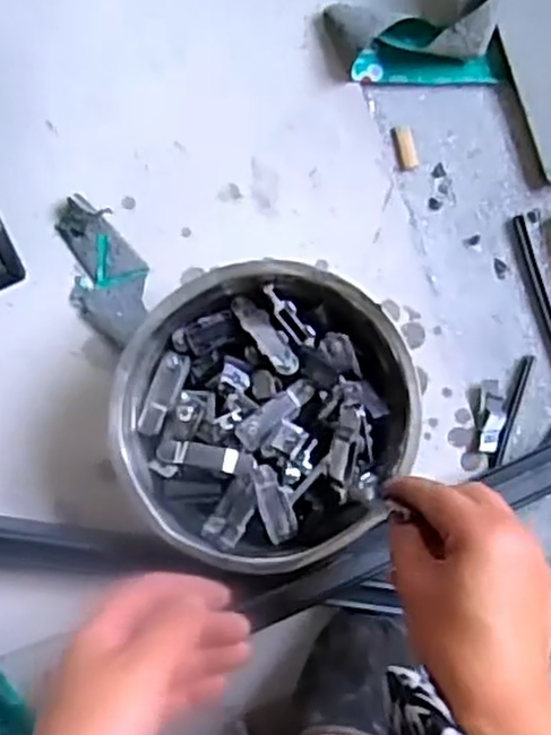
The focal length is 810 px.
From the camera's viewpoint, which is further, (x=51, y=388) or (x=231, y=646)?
(x=51, y=388)

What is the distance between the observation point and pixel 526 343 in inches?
22.14

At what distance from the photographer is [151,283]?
0.53 meters

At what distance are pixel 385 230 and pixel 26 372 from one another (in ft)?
0.83

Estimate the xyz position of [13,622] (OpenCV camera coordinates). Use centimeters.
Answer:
(-16.8, 16.3, 52.1)

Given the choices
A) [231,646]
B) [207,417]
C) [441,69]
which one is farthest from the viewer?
[441,69]

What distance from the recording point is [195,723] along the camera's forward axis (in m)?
0.54

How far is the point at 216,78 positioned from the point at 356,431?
24.8 cm

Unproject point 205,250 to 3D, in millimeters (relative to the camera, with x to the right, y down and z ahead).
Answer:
(-46, -77, 535)

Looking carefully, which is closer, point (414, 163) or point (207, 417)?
point (207, 417)

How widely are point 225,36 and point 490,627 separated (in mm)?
395

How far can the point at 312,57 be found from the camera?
539 mm

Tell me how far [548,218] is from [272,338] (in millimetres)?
219

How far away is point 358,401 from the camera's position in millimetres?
491

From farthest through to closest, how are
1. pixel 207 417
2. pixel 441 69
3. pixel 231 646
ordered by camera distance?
pixel 441 69 > pixel 207 417 > pixel 231 646

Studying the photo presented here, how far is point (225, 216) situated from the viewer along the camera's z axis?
1.759 ft

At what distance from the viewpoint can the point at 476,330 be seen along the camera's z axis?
0.56m

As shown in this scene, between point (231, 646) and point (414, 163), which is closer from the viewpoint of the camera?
point (231, 646)

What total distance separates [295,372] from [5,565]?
0.725 ft

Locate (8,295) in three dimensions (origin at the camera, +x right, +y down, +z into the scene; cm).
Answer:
(-17.0, -4.6, 51.9)

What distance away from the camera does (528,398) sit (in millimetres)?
561

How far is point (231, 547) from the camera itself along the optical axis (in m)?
0.49
